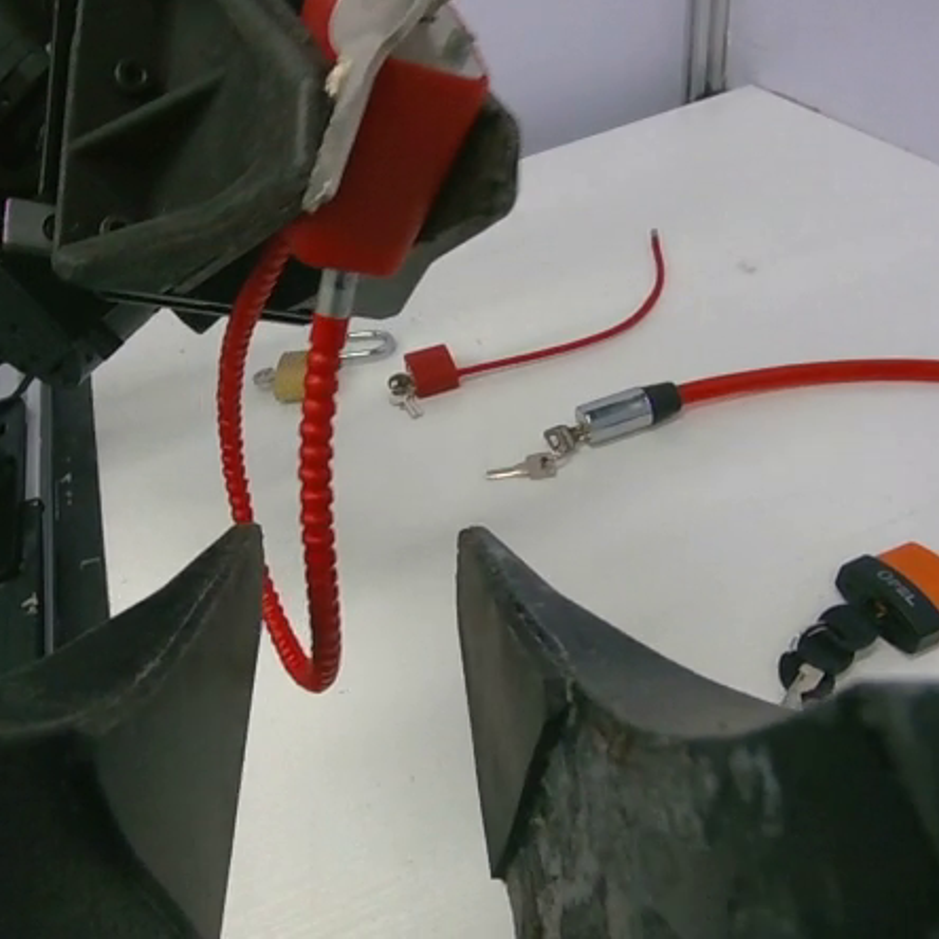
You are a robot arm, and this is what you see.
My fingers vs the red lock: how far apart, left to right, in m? Right 0.008 meters.
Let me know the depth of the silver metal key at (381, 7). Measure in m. 0.092 meters.
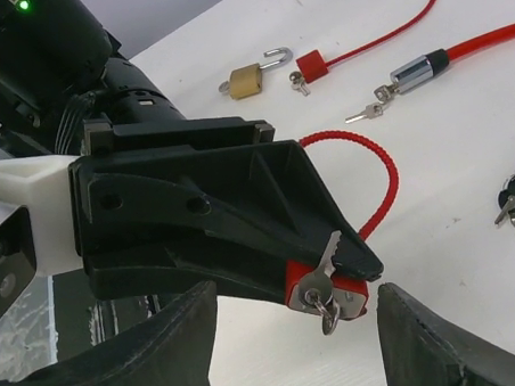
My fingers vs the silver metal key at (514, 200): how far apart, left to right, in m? Right 0.181 meters.
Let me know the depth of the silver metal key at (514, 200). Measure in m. 0.373 meters.
